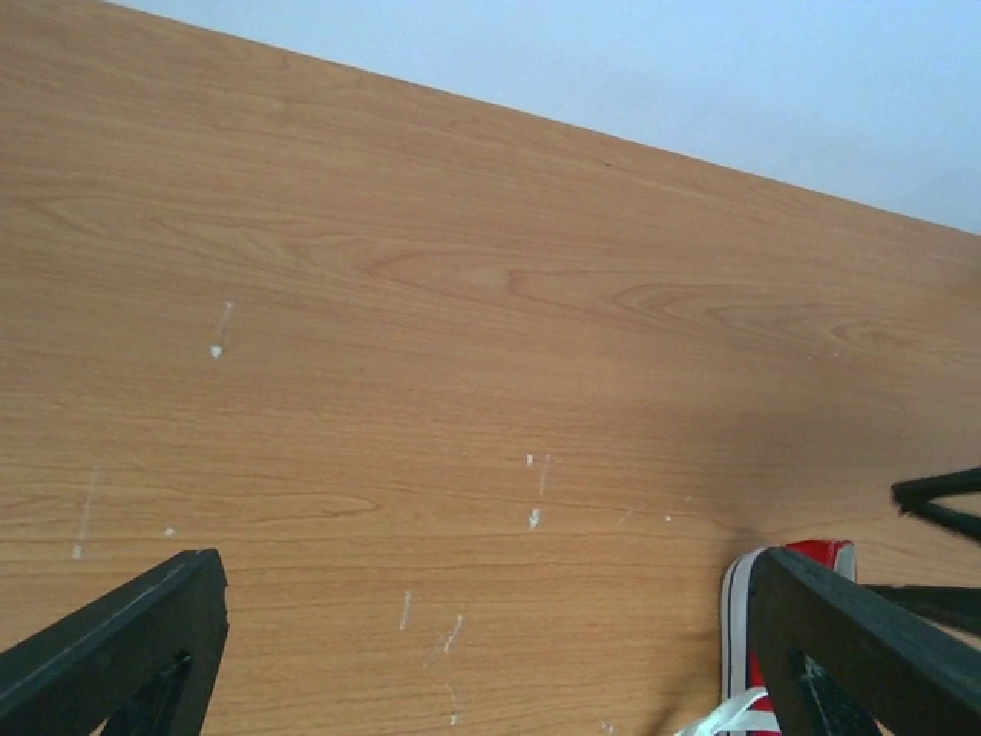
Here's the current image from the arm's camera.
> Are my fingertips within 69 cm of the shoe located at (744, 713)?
Yes.
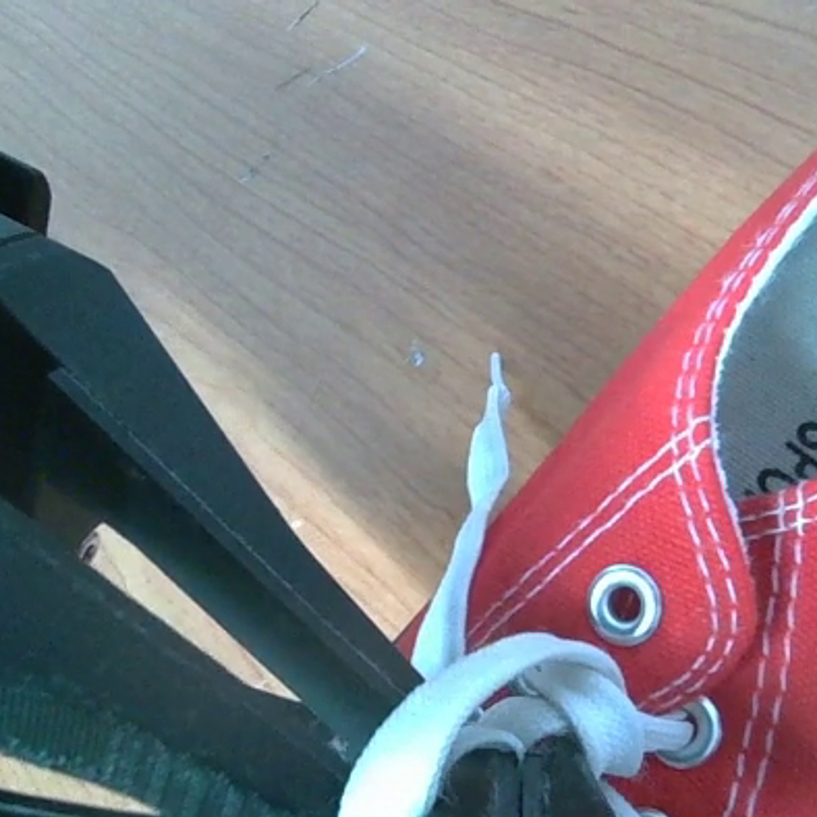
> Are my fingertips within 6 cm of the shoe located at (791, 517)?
Yes.
